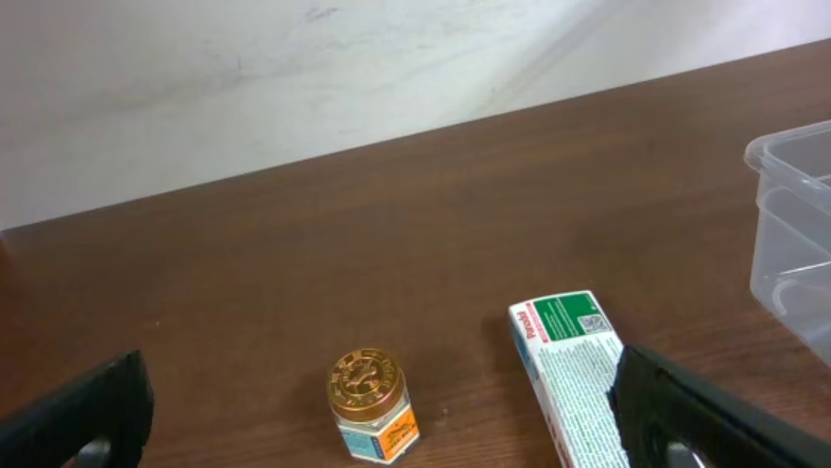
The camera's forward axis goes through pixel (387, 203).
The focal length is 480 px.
What are the components, in millimeters, of the vector that starts at the fingertips and ends at the gold lid? Use camera axes x forward, y right, z up.
(145, -9, -54)
